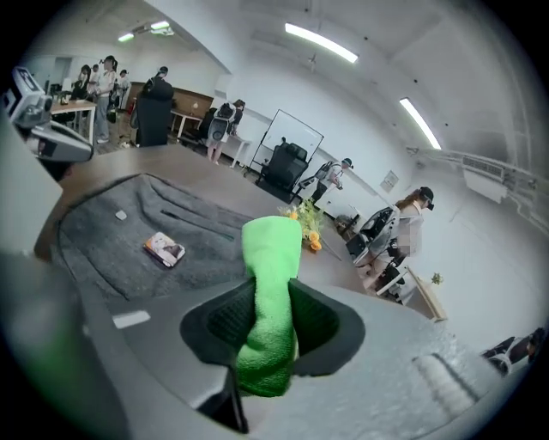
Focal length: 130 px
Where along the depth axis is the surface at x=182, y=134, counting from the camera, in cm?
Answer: 281.4 cm
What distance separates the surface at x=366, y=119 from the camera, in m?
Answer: 2.385 m
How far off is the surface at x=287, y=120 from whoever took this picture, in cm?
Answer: 249.4 cm
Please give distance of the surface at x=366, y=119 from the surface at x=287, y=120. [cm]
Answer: 201.9 cm
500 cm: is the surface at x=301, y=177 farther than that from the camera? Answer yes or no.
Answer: no
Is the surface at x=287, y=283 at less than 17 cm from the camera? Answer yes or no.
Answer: yes
